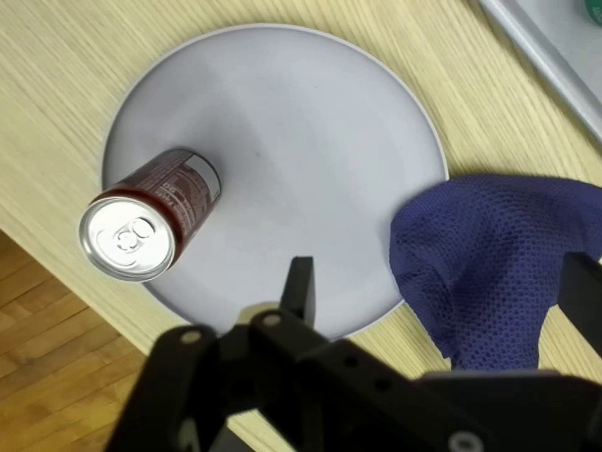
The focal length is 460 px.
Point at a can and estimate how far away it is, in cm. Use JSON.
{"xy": [145, 217], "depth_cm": 25.6}
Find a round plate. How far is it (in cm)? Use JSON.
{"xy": [270, 96], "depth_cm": 33.3}
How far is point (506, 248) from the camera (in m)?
0.34
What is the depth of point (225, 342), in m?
0.11
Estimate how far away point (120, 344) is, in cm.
131.2
